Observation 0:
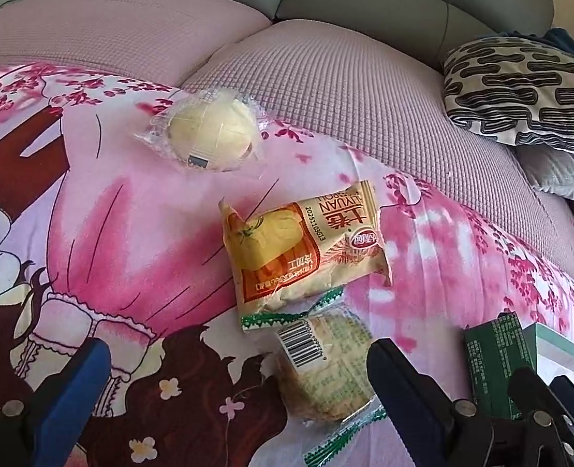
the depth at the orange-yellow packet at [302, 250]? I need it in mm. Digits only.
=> 151
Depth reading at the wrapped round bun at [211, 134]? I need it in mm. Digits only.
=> 172
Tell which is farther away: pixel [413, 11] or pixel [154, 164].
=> pixel [413, 11]
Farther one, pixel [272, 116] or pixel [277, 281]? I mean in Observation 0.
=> pixel [272, 116]
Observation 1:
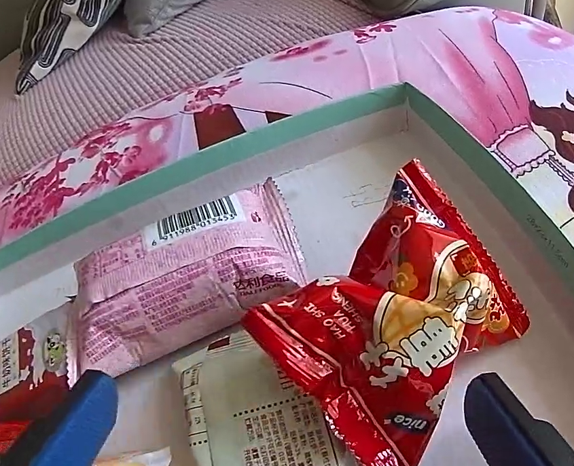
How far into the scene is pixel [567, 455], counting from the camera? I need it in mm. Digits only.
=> 63
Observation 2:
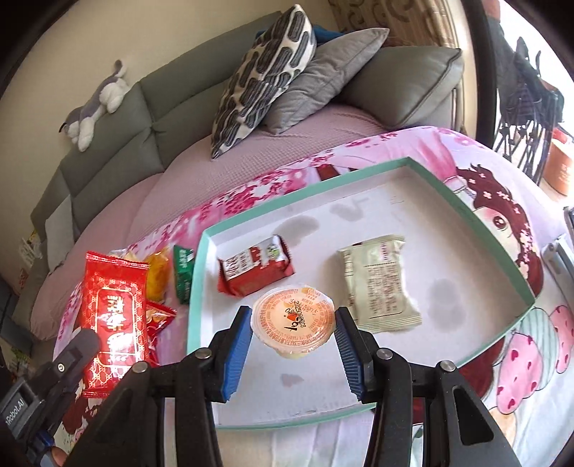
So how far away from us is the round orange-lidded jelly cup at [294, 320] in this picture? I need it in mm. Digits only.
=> 114
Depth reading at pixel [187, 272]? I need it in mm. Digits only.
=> 221
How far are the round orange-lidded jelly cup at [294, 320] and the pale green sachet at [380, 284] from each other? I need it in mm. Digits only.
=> 85
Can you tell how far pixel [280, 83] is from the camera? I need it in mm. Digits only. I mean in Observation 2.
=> 370
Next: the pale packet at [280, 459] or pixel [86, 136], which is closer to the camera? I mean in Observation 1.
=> pale packet at [280, 459]
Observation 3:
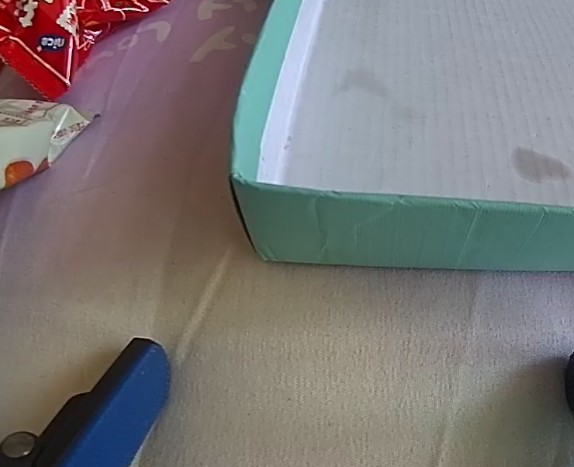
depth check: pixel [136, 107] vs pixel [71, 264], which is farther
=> pixel [136, 107]
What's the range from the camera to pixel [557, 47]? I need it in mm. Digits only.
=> 155
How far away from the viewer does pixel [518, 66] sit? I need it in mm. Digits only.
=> 150
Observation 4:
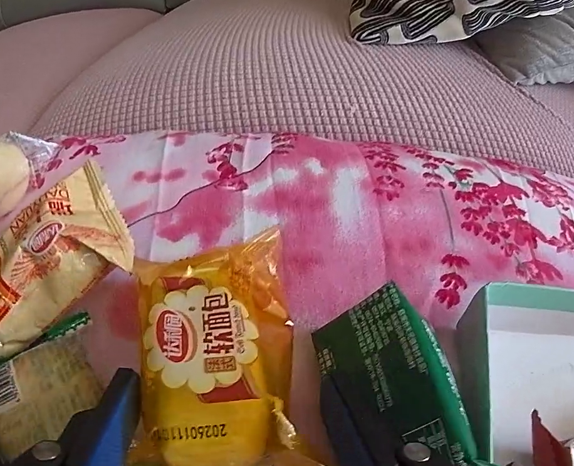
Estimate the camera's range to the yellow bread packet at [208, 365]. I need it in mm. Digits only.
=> 99
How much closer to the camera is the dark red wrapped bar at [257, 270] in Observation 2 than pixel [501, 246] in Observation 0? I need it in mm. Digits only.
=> 63
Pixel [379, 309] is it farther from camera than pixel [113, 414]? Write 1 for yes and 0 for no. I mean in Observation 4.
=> 1
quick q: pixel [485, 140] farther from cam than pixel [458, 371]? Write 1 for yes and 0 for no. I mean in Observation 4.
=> 1
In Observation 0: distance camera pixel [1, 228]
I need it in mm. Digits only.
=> 123
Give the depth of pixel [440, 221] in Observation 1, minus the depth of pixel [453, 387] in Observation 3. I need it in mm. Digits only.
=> 31
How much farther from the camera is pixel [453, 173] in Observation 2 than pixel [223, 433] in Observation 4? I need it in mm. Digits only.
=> 138
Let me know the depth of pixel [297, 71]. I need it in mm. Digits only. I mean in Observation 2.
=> 366
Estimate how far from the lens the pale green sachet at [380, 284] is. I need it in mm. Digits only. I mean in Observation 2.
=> 162
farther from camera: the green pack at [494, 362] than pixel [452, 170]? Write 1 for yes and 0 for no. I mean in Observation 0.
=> 0
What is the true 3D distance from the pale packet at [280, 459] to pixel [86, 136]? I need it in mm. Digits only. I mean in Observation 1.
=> 298
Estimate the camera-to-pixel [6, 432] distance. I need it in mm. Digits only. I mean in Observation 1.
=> 130
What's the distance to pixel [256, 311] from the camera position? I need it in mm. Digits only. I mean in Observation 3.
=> 116
